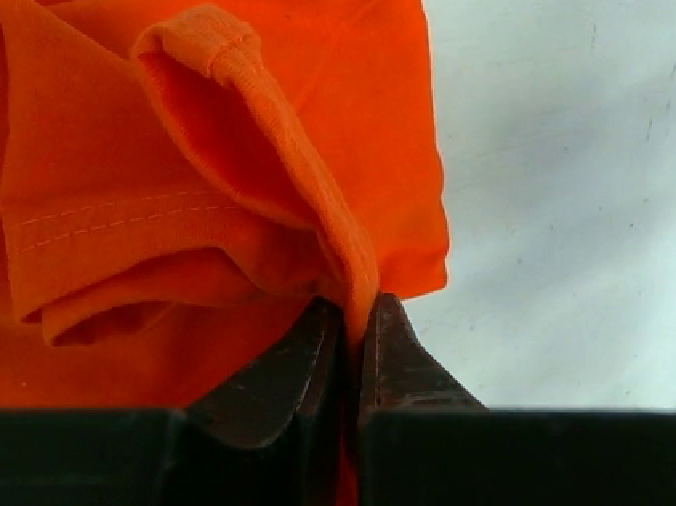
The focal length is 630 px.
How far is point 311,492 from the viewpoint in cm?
8.0

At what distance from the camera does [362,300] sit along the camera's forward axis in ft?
0.393

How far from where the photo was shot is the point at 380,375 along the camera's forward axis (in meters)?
0.093

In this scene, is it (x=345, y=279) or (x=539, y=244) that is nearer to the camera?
(x=345, y=279)

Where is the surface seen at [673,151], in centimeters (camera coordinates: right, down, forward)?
(24.3, -7.4, 43.6)

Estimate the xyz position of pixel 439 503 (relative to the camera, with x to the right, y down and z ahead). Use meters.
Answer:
(0.005, 0.012, 0.031)

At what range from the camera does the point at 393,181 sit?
227 millimetres

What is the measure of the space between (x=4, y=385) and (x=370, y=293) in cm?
11.0

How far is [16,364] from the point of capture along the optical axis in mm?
171

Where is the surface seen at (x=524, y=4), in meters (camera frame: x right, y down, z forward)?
(0.088, -0.118, 0.288)

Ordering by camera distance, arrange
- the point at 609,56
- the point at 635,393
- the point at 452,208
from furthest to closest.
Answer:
the point at 635,393 → the point at 609,56 → the point at 452,208

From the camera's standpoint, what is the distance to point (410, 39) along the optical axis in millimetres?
220

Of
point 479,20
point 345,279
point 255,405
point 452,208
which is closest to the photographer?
point 255,405

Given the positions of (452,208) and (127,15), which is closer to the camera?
(127,15)

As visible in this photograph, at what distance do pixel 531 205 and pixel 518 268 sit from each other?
38 mm

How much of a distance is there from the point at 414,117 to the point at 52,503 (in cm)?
20.9

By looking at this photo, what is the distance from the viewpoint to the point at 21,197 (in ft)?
0.491

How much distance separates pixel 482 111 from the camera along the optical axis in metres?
0.296

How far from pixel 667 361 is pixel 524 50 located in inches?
15.68

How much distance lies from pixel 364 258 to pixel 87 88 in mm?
80

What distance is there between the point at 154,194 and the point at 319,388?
79mm

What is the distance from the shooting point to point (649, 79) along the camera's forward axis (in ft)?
1.257

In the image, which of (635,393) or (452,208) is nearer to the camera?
(452,208)
